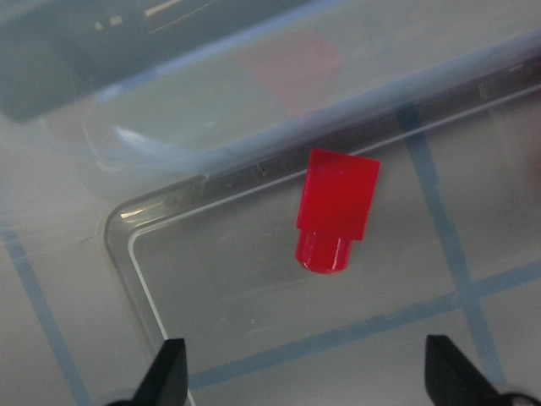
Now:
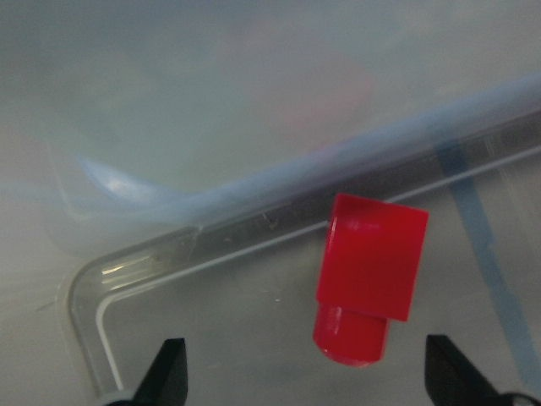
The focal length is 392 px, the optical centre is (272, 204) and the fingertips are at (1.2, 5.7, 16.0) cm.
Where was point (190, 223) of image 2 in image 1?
[199, 173]
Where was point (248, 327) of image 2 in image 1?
[246, 252]
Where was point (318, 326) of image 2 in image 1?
[298, 247]
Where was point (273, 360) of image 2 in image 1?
[266, 275]
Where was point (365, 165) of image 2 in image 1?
[338, 124]
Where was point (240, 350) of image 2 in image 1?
[240, 269]
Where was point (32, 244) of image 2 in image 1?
[72, 190]
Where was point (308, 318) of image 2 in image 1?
[292, 244]
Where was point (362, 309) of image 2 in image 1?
[330, 232]
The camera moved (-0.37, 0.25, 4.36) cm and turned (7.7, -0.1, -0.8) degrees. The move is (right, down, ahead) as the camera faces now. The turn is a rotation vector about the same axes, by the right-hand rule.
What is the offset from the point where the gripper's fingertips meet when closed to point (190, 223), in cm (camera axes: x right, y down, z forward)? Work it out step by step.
Match in image 1: (199, 173)
Lens distortion: small
With the camera's turn undone = (199, 173) rotated by (-7.7, 0.1, 0.8) degrees = (200, 225)
Shift in x = 200 − 190 = 10 px
Pixels from centre = 200 − 272 = -72 px
Depth = (focal length × move right − pixels from centre × move ahead) / shift = (392 × (-0.37) − (-72) × 4.36) / 10 = (-145.04 − (-313.92)) / 10 = 168.88 / 10 = 16.9 cm
Right of the camera = (x − centre x) × depth / focal length = (190 − 272) × 16.9 / 392 = -3.5 cm
Down from the camera = (y − centre y) × depth / focal length = (223 − 204) × 16.9 / 392 = 0.8 cm
Offset = (right, down, depth) − fingertips = (-3.5, 0.8, 16.9) − (1.2, 5.7, 16.0) = (-4.7, -4.9, 0.9) cm
Is that point where the fingertips would close? no
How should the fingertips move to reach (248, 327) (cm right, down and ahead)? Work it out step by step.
Match in image 1: (246, 252)
Lens distortion: small
With the camera's turn undone = (246, 252) rotated by (-7.7, 0.1, 0.8) degrees = (245, 306)
Shift in y = 306 − 327 = -21 px
Pixels from centre = 306 − 204 = 102 px
Depth = (focal length × move down − pixels from centre × move ahead) / shift = (392 × 0.25 − 102 × 4.36) / (-21) = (98 − 444.72) / (-21) = -346.72 / (-21) = 16.5 cm
Right of the camera = (x − centre x) × depth / focal length = (248 − 272) × 16.5 / 392 = -1.0 cm
Down from the camera = (y − centre y) × depth / focal length = (327 − 204) × 16.5 / 392 = 5.2 cm
Offset = (right, down, depth) − fingertips = (-1.0, 5.2, 16.5) − (1.2, 5.7, 16.0) = (-2.2, -0.5, 0.5) cm
Is that point where the fingertips would close? maybe
